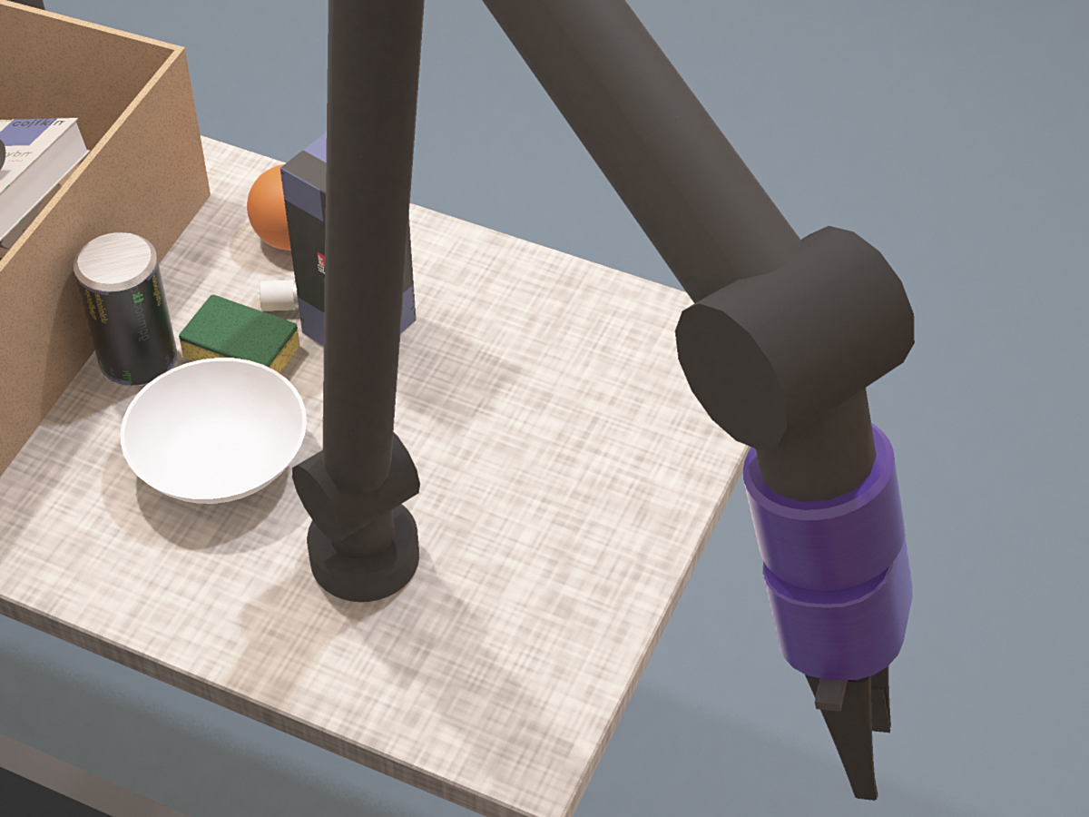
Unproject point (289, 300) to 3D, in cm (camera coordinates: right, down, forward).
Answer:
(-22.0, -9.3, 159.0)

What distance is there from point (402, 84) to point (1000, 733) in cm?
144.7

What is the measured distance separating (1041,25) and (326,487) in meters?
2.102

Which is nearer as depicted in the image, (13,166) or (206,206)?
(13,166)

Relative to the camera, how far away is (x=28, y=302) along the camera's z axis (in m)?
1.450

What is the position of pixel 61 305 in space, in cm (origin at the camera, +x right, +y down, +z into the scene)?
(-39.3, -8.4, 150.0)

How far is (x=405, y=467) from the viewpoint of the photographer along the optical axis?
1343 millimetres

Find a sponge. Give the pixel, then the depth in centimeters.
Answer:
(239,334), 155.1 centimeters

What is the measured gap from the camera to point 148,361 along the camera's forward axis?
1.528 meters

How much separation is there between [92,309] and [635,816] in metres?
0.945

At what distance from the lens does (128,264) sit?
1.472 metres

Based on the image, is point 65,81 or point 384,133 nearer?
point 384,133

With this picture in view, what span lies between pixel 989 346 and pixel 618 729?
81.5 centimetres

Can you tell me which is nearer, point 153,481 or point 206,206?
point 153,481

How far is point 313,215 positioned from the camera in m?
1.459

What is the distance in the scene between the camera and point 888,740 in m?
2.165

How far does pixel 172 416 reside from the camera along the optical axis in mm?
1508

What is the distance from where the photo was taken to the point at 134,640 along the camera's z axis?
1384 mm
